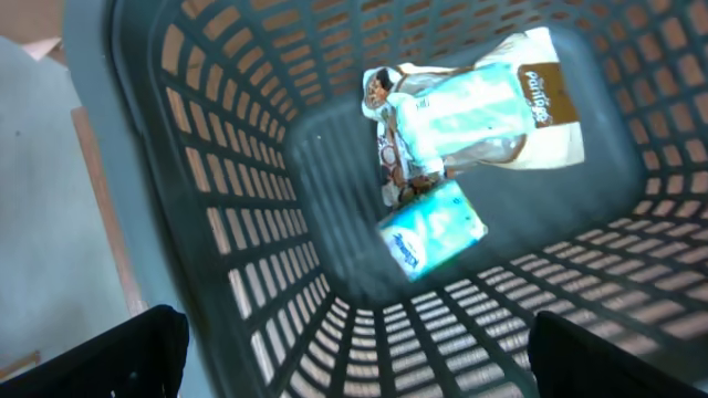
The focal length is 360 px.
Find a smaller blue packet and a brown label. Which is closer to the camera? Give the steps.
Smaller blue packet: pixel (435, 230), depth ≈ 28.0 cm
Brown label: pixel (541, 100), depth ≈ 36.9 cm
Comparison: 28.0 < 36.9
Closer to the camera: smaller blue packet
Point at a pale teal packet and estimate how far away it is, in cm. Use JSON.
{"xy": [459, 111], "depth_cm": 34.2}
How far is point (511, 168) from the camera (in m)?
0.39
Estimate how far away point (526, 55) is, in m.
0.38
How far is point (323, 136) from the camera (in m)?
0.40
